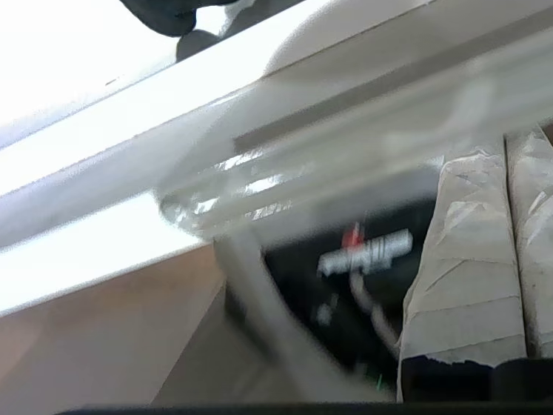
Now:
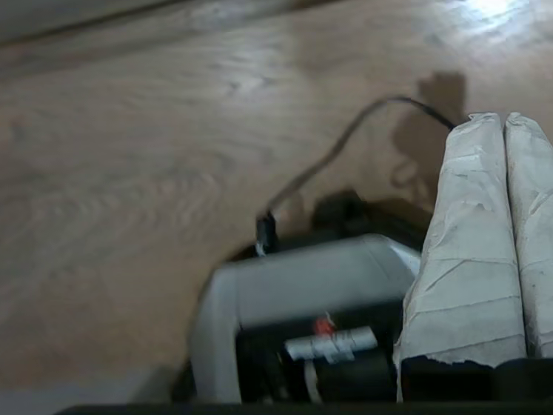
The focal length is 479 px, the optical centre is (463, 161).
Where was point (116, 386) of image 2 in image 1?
[191, 301]
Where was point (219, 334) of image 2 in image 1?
[246, 261]
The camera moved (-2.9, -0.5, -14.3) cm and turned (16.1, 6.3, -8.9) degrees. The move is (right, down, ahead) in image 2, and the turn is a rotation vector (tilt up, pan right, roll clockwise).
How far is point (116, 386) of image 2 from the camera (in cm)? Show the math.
In image 1: (191, 301)
Lens distortion: small
Corrected for the turn = (191, 301) rotated by (-16.1, -6.3, 8.9) degrees = (40, 423)
Disparity in x = 40 - 116 = -76 px
Pixels from centre = 40 - 463 = -423 px
Depth = (focal length * move right - pixels from centre * move ahead) / disparity = (479 * (-2.9) - (-423) * (-14.3)) / (-76) = (-1389.1 - 6048.9) / (-76) = -7438 / (-76) = 97.9 cm
